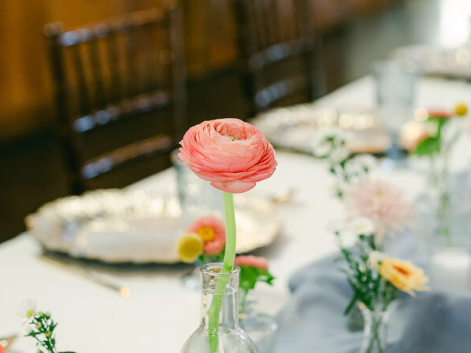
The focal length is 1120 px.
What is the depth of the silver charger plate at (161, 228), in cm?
166.1
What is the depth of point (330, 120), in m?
2.19
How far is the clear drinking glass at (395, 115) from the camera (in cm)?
211.5
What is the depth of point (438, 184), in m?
1.55
